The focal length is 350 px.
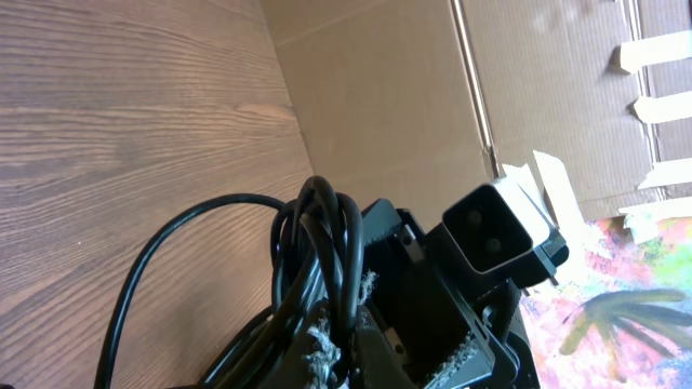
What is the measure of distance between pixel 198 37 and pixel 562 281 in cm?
92.6

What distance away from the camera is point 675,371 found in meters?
0.793

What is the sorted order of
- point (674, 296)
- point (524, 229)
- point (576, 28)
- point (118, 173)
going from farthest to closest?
point (674, 296)
point (576, 28)
point (118, 173)
point (524, 229)

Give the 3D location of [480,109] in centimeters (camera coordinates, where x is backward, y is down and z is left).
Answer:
(-77.5, -18.9, -29.5)

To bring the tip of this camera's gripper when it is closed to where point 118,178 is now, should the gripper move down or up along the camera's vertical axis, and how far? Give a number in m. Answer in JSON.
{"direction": "up", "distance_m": 0.053}

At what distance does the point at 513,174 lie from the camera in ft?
2.568

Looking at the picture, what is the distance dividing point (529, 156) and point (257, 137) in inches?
23.05

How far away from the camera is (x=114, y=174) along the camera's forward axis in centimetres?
40.9

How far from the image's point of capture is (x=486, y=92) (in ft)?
2.502

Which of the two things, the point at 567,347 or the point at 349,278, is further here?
the point at 567,347

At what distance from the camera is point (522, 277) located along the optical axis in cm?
19.3

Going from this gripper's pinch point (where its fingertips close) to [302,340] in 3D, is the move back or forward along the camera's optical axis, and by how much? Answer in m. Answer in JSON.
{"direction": "back", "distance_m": 0.026}

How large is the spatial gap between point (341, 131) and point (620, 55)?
59.3 centimetres

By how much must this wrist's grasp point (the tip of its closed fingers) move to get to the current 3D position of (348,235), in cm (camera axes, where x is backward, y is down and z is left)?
(0.0, -2.3, -0.1)

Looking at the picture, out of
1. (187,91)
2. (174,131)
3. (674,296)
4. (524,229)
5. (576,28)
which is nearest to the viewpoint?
(524,229)

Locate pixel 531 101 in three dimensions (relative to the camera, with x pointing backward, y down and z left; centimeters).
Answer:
(-74.2, -20.0, -39.1)

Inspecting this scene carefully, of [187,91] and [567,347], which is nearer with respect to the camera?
[187,91]

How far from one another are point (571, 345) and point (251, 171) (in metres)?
0.859

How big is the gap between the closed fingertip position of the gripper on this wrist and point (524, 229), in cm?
12.6

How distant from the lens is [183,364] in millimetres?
440

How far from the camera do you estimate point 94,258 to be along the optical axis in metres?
0.368

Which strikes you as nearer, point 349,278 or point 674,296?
point 349,278

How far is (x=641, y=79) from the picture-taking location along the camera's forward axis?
2.213 ft

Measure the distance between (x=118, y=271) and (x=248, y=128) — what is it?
1.242 ft

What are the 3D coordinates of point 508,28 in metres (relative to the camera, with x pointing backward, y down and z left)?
(-0.722, -0.344, -0.334)

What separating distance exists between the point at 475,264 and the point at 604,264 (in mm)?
780

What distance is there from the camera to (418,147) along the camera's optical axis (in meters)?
0.835
